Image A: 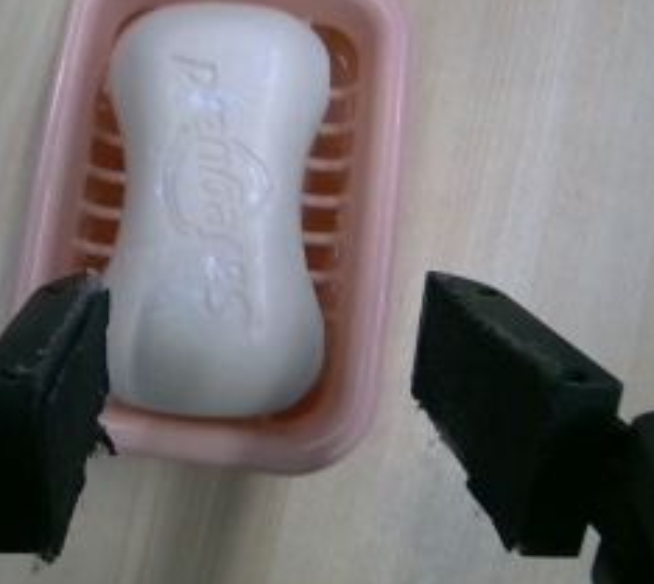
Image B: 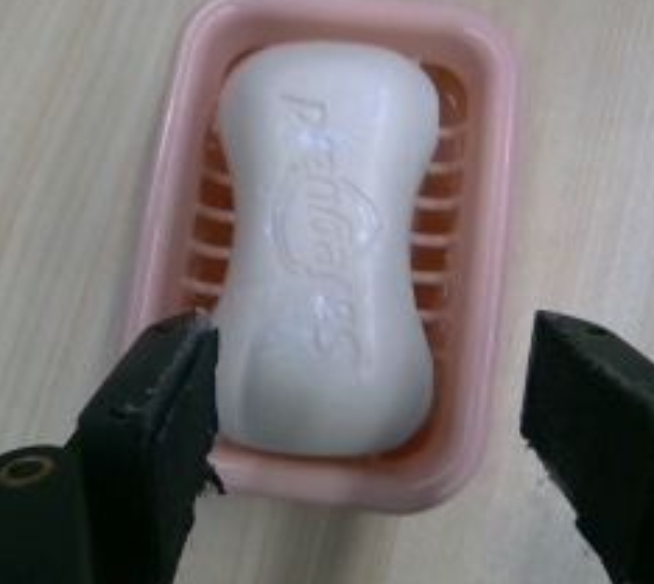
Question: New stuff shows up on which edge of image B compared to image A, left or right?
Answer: Left

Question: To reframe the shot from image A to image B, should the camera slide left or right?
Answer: Left

